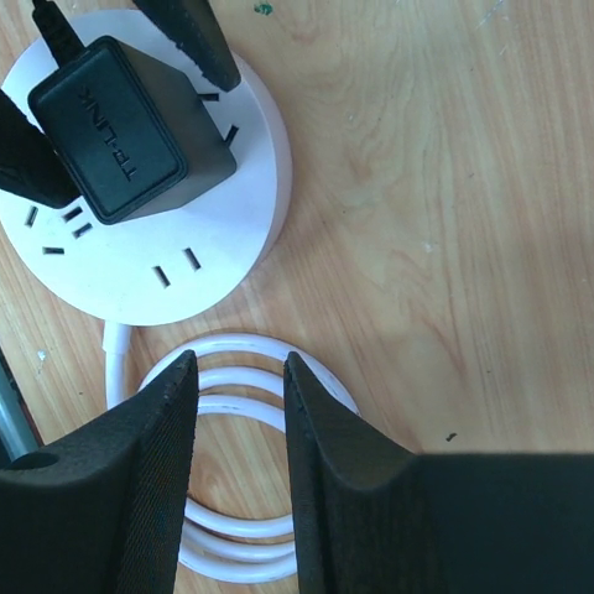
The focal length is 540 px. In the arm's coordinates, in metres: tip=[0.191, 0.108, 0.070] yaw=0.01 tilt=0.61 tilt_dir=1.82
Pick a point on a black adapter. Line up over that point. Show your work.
Black adapter: at (118, 108)
Where the gripper would land: (270, 304)
Gap right in the picture ~ -0.021 m
Gap up in the picture ~ 0.067 m
Picture right, in the arm's axes = (cos(yaw), sin(yaw)) = (cos(0.01), sin(0.01)) = (1.000, 0.010)
Picture up, in the arm's axes = (-sin(yaw), cos(yaw)) = (-0.010, 1.000)
Move = gap right * picture right + gap up * picture up = -0.021 * (1.000, 0.010) + 0.067 * (-0.010, 1.000) = (-0.022, 0.067) m
Target = tip + move = (0.191, 0.108) + (-0.022, 0.067) = (0.169, 0.175) m
Distance to move = sqrt((-0.022)**2 + 0.067**2) = 0.071 m
Lined up before moving (within 0.02 m)? 0.071 >= 0.02, so no
